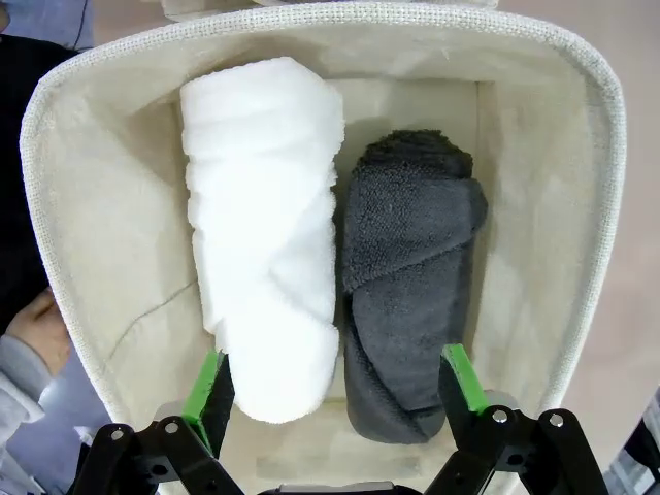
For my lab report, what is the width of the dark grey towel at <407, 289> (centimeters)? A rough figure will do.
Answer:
Close to 8 centimeters.
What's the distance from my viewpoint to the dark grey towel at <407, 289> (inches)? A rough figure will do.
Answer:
8 inches, roughly.
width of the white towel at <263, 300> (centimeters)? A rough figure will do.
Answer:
That'd be about 8 centimeters.
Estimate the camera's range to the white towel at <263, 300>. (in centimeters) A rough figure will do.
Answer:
It's 19 centimeters away.
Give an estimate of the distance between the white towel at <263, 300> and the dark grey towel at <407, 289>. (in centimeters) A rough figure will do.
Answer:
About 8 centimeters apart.
